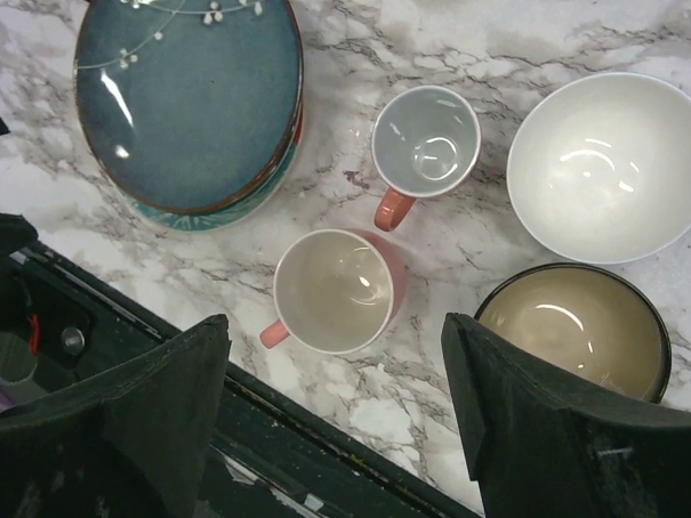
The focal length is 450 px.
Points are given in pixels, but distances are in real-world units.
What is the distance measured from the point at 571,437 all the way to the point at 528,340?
1.035 feet

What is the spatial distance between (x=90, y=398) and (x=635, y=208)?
34.0 centimetres

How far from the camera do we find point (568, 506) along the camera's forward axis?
0.212 ft

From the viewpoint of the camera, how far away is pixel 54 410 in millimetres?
74

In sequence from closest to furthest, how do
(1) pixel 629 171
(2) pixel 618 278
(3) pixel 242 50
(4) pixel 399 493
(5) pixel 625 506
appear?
(5) pixel 625 506 < (2) pixel 618 278 < (1) pixel 629 171 < (3) pixel 242 50 < (4) pixel 399 493

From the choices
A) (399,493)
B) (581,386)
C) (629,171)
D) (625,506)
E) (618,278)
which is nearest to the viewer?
(625,506)

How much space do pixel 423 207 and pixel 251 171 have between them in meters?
0.140

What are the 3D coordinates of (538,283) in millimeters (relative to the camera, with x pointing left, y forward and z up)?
(-133, 304, -17)

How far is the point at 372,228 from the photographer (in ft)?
1.254

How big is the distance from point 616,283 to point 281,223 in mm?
266

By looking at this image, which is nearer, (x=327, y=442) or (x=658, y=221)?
(x=658, y=221)

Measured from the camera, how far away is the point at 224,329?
0.142m

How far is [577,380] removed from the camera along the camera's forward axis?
0.087 m

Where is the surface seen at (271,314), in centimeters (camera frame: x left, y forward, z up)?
(6.9, 41.6, -5.1)

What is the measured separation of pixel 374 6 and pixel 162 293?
32.8cm

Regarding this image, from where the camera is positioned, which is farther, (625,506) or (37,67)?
(37,67)

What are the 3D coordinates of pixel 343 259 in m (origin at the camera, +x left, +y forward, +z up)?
(0.002, 0.391, -0.001)

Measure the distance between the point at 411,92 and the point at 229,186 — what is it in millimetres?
164

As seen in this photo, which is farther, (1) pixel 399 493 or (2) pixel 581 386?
(1) pixel 399 493

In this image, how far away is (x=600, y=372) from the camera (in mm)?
306

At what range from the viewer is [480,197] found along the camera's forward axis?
0.355 metres

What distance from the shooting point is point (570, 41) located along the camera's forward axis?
328 mm

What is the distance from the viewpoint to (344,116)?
38.1cm
